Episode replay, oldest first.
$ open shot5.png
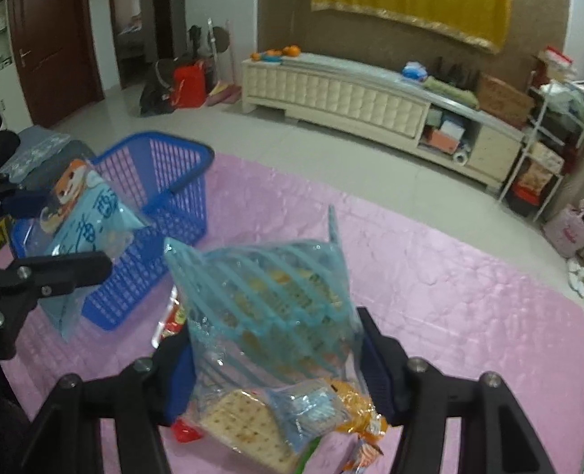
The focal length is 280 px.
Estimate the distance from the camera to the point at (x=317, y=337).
Its depth is about 0.079 m.

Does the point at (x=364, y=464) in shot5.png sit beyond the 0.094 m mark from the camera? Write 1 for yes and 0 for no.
1

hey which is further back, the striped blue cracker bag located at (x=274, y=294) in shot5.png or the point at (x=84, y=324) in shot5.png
The point at (x=84, y=324) in shot5.png is farther.

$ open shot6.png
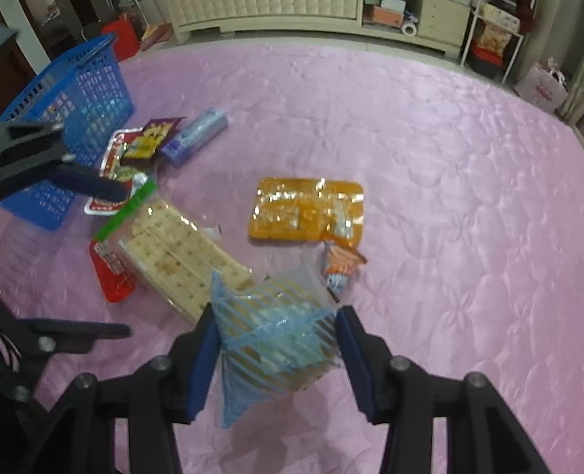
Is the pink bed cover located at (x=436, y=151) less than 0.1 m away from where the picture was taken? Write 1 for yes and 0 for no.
0

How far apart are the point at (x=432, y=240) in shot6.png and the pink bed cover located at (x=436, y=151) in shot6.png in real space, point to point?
It's about 0.098 m.

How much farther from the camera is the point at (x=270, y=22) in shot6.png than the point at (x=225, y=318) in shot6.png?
Depth difference is 1.048 m.

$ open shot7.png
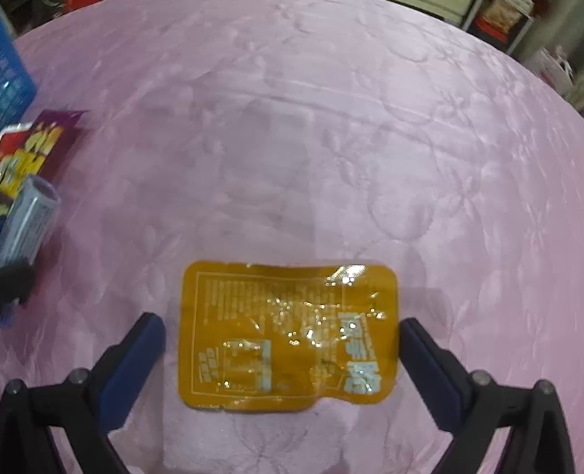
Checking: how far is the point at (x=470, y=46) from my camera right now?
The camera is 0.182 m from the point at (x=470, y=46).

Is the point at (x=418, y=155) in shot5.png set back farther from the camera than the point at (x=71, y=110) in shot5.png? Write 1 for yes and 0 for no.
0

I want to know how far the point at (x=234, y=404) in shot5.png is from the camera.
Somewhere near 0.199 m.

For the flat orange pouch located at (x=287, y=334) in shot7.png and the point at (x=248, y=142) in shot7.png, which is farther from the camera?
The point at (x=248, y=142) in shot7.png is deeper.

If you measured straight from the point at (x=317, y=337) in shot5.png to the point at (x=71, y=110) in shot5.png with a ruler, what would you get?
My estimate is 3.032 m.

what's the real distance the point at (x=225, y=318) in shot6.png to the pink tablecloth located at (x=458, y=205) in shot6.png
About 0.201 m.

